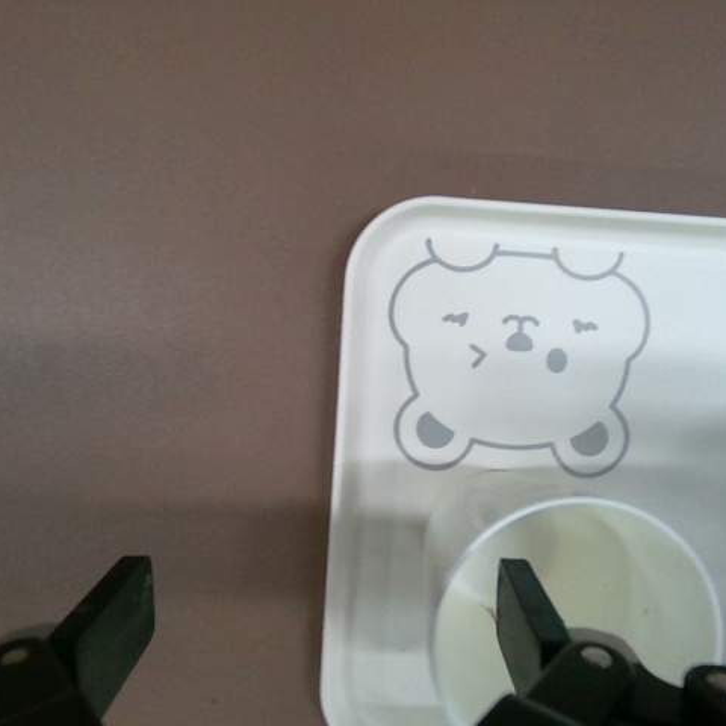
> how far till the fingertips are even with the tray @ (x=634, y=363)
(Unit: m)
0.075
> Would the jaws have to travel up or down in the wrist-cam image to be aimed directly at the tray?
up
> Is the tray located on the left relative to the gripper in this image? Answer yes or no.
No
